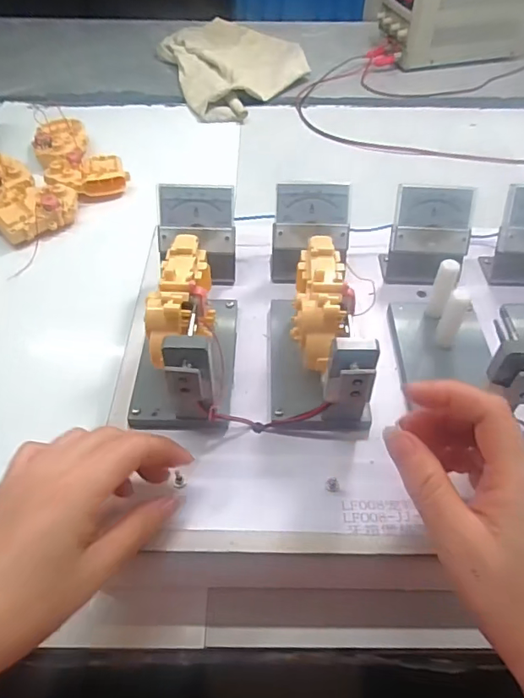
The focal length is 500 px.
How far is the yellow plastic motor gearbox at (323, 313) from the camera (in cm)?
33.8
